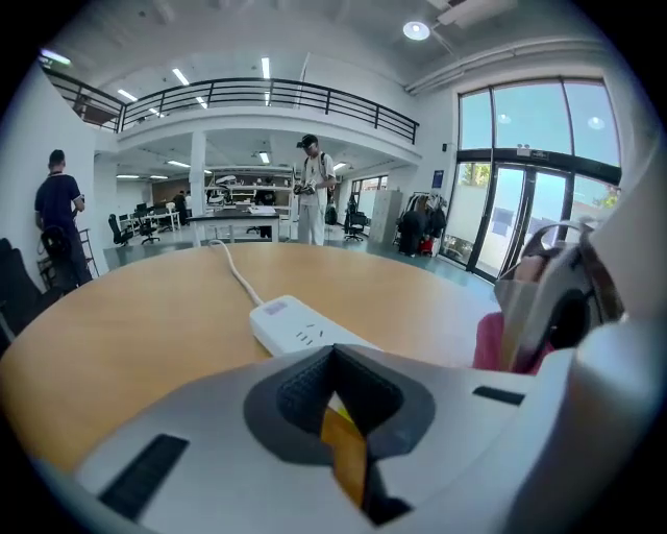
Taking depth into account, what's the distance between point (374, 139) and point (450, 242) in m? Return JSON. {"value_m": 3.21}
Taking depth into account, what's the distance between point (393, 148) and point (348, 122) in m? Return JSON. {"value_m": 1.34}
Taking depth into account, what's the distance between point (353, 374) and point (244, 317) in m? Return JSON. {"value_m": 0.17}
